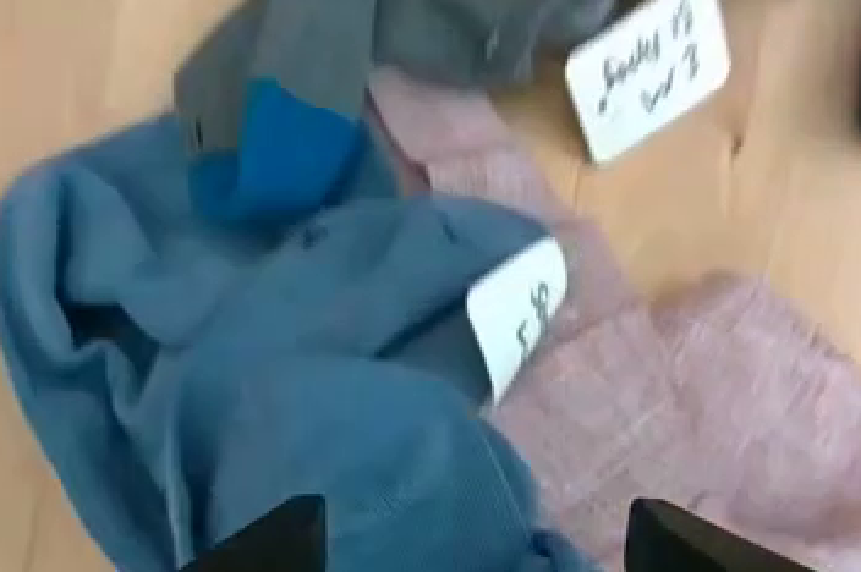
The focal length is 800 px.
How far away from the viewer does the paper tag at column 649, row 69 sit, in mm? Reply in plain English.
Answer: The depth of the paper tag at column 649, row 69 is 229 millimeters.
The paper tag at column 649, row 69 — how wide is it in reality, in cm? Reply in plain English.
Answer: Width-wise, the paper tag at column 649, row 69 comes in at 5.0 centimeters.
